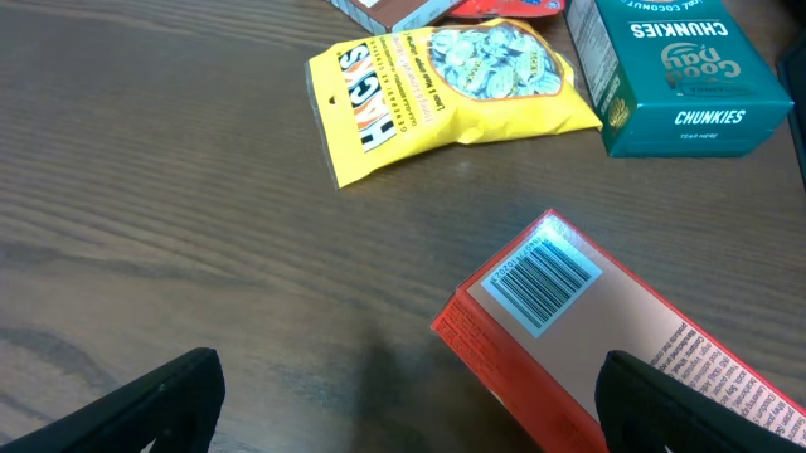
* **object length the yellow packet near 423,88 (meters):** 0.162
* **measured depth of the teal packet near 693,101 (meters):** 0.210
